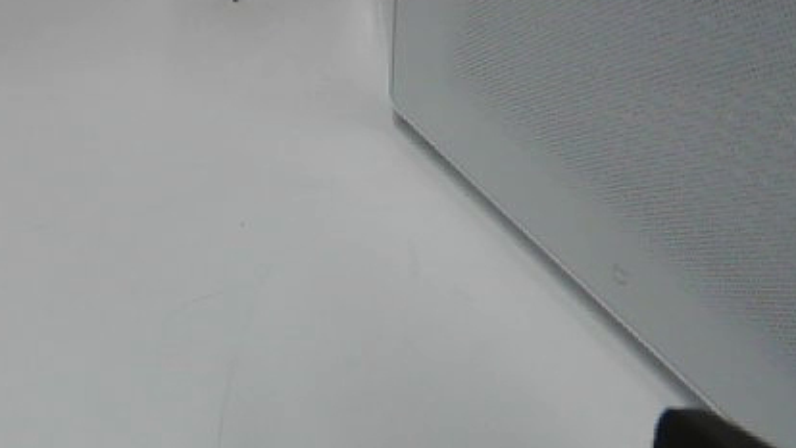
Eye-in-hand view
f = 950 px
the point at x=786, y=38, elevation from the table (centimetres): 17.5
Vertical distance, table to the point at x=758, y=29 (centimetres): 17.3
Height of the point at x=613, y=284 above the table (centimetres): 1.9
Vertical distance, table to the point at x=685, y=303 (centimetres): 4.5
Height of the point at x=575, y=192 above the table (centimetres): 5.6
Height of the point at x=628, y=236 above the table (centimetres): 5.6
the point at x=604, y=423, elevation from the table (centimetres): 0.0
